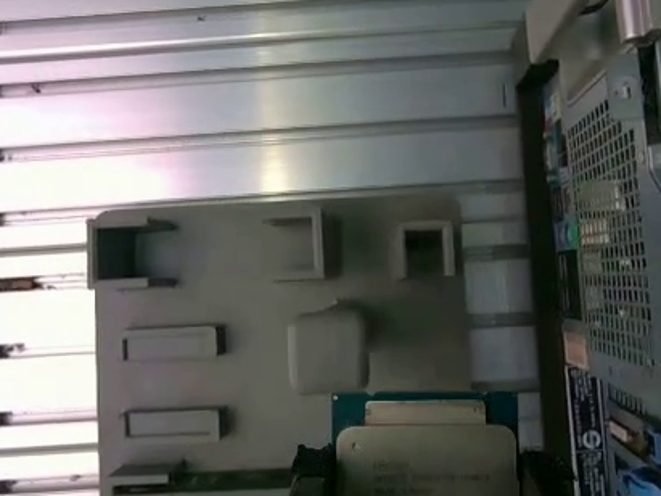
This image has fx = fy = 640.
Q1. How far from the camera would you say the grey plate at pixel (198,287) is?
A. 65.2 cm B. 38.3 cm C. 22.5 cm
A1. B.

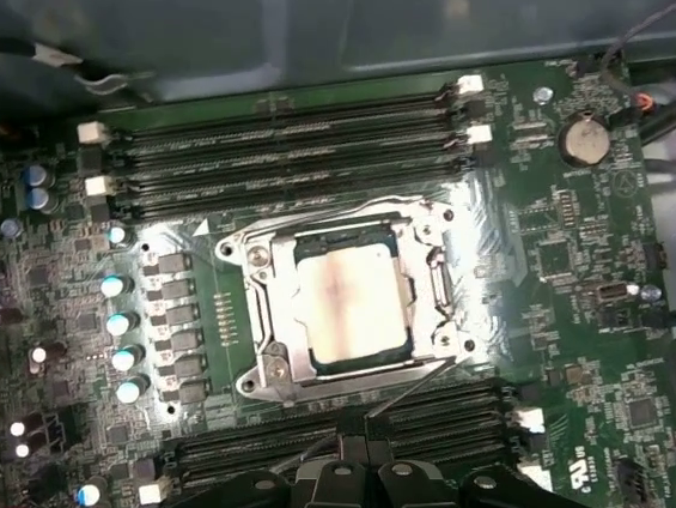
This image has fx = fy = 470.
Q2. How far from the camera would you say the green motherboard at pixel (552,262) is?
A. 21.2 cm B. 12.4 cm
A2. A.

